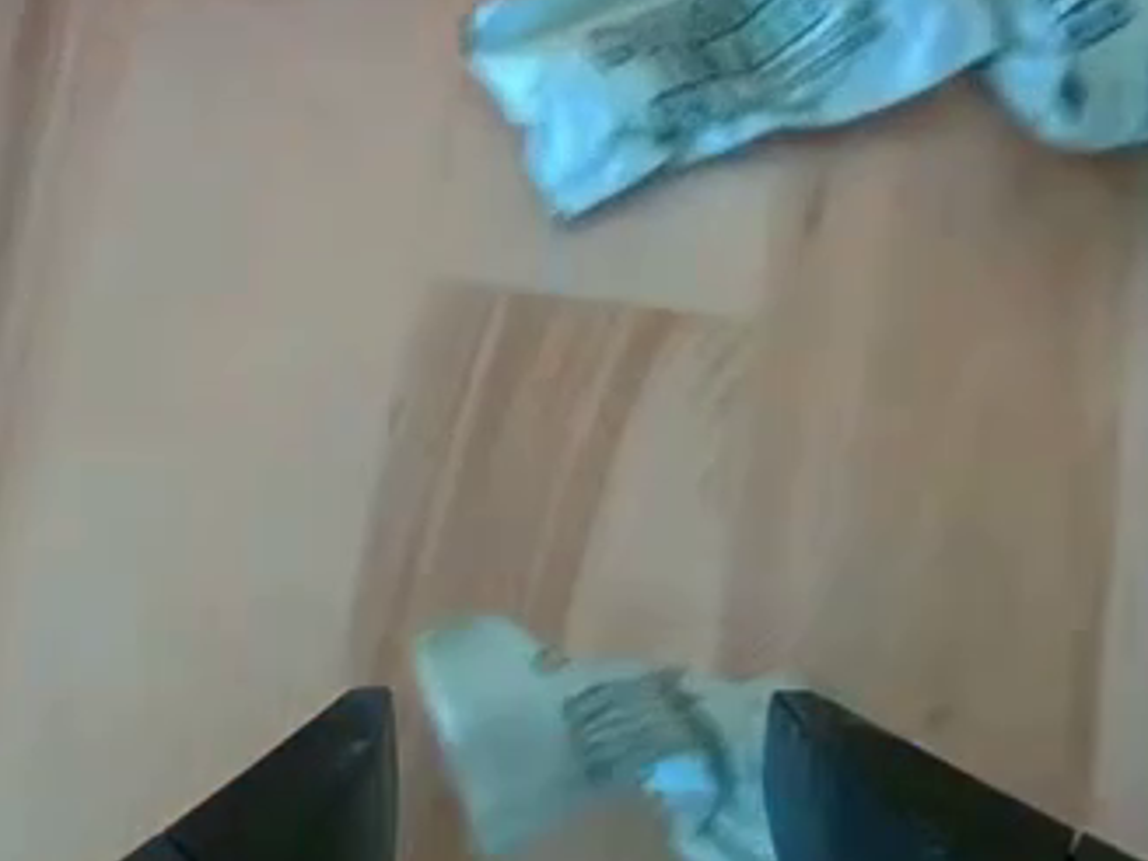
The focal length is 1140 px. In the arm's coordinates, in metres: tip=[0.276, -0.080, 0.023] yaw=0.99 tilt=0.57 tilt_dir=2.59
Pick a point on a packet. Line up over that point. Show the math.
Packet: pixel (708, 43)
Where the gripper would land: (578, 749)
Offset right in the image: about 0.018 m
Offset up in the image: about 0.086 m
Image right, in the arm's axes = (cos(yaw), sin(yaw)) = (cos(0.99), sin(0.99)) = (0.549, 0.836)
Image up, in the arm's axes = (-sin(yaw), cos(yaw)) = (-0.836, 0.549)
Move = offset right * image right + offset up * image up = 0.018 * (0.549, 0.836) + 0.086 * (-0.836, 0.549) = (-0.062, 0.062) m
New position = tip + move = (0.276, -0.080) + (-0.062, 0.062) = (0.214, -0.018) m
Length of the move = sqrt((-0.062)^2 + 0.062^2) = 0.088 m
Already lined up (within 0.02 m)? 0.088 >= 0.02, so no
